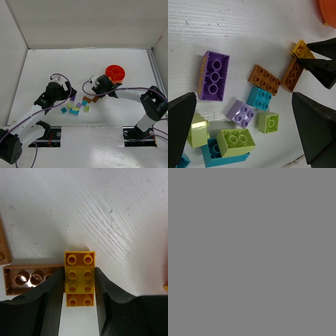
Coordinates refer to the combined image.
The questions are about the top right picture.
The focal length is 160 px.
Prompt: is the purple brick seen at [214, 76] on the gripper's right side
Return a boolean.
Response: false

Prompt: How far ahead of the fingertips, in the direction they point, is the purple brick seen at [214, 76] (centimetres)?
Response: approximately 5.8 cm

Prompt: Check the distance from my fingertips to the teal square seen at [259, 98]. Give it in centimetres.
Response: approximately 11.8 cm

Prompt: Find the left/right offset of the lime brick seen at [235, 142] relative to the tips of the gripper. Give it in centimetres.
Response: 1.3 cm left

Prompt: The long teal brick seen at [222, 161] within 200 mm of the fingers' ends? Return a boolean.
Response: true

